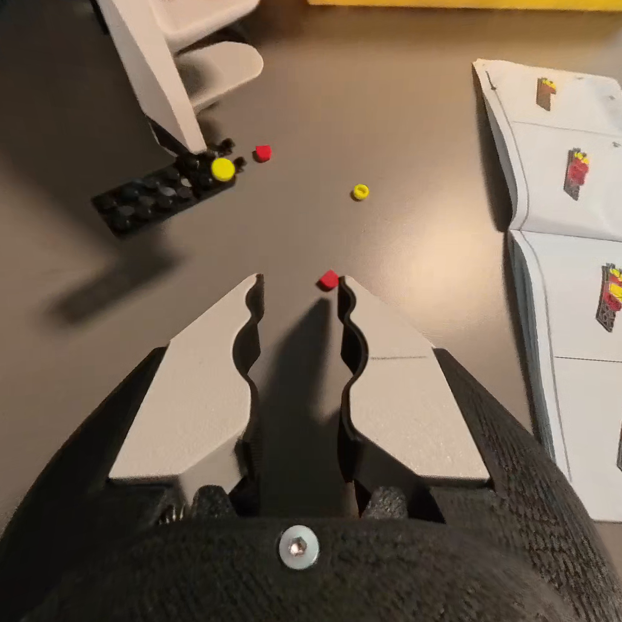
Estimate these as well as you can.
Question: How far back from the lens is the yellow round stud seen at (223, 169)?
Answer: 0.124m

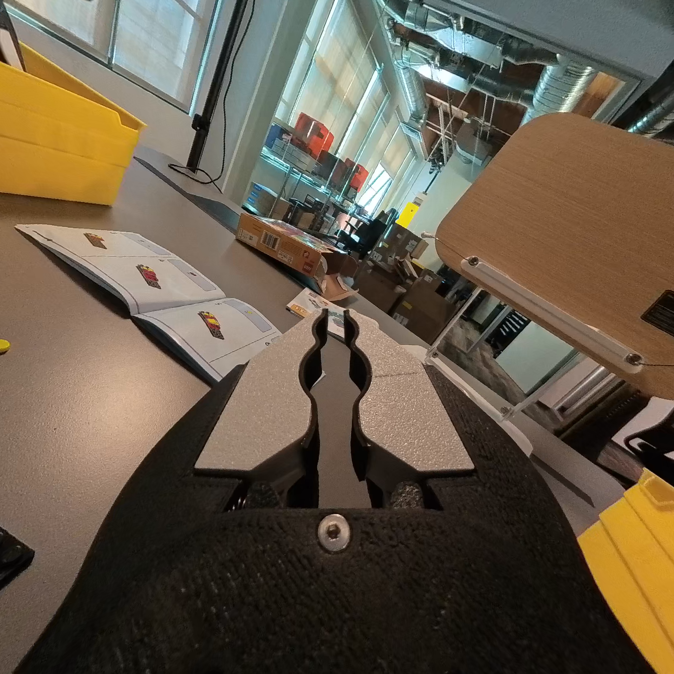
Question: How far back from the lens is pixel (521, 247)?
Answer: 0.356m

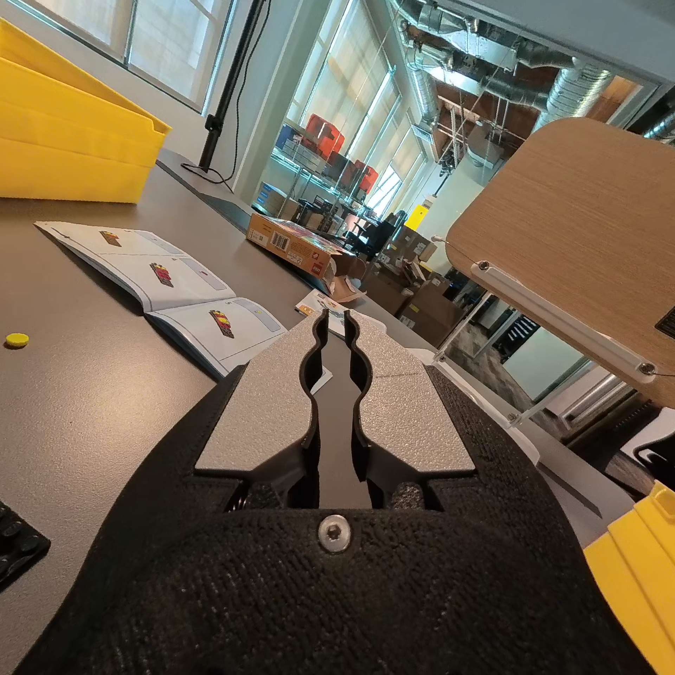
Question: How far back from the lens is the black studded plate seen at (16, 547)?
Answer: 0.096m

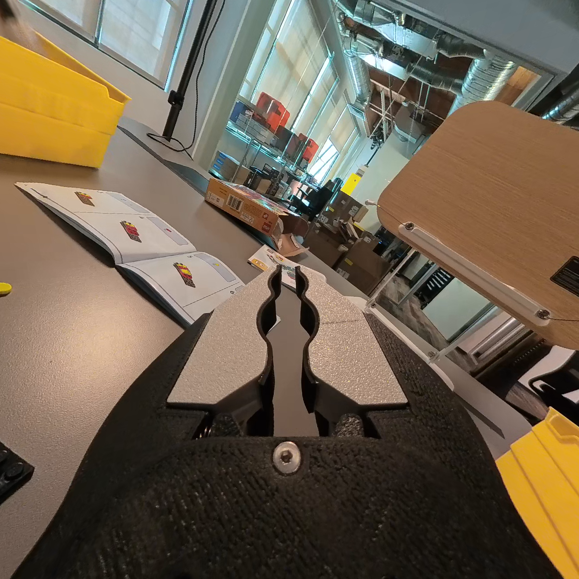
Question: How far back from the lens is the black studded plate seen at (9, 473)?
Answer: 0.092m

